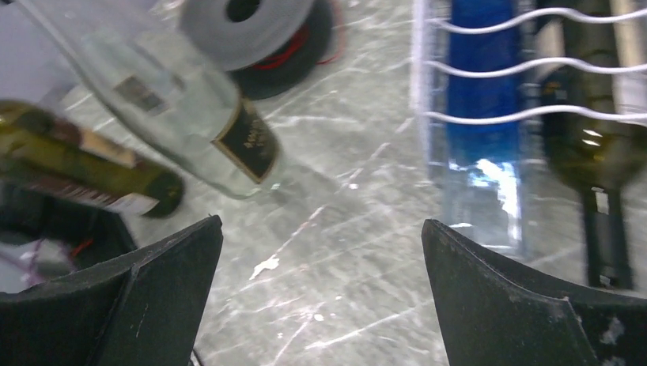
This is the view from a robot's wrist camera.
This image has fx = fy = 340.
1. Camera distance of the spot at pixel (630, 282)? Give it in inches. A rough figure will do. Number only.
9
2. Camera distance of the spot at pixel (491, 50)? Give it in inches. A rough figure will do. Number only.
11
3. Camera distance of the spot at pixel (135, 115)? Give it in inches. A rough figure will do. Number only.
9
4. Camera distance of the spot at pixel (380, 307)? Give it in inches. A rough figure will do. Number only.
13
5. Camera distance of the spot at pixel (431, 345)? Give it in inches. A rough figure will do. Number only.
12
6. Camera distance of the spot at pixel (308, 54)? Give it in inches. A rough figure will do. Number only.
18
